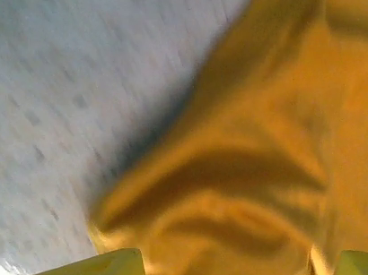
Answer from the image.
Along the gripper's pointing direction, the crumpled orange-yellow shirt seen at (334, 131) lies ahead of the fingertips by 0.150 m.
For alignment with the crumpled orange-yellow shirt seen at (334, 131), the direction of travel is right.
